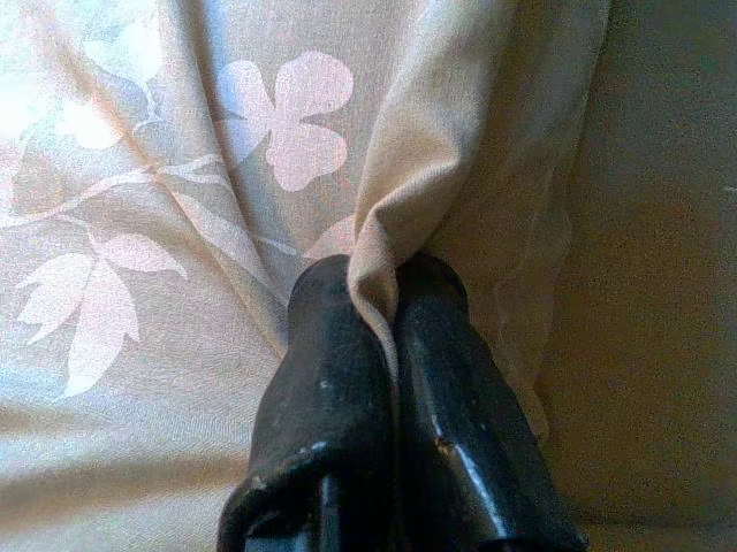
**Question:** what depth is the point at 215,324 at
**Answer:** about 9.3 cm

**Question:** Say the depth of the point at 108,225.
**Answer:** about 10.2 cm

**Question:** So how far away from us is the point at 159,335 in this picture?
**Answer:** about 9.4 cm

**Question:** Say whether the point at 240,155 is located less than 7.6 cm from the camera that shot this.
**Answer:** no

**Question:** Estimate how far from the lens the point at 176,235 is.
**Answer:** about 9.8 cm

